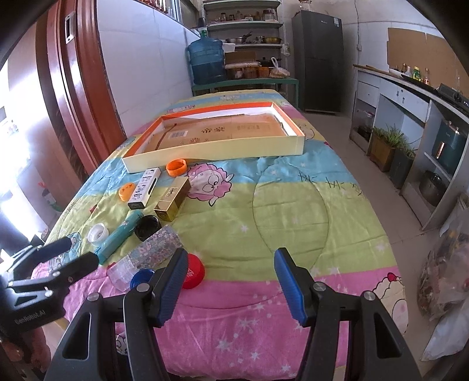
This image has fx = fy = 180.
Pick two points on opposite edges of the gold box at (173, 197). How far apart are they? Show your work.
Actual size ≈ 2.4 cm
Opposite edges: (164, 192), (182, 202)
Size in pixels = sqrt((182 - 164)^2 + (202 - 192)^2) = 21 px
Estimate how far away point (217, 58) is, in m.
1.011
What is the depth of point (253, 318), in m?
0.112
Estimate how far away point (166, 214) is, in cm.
18.2
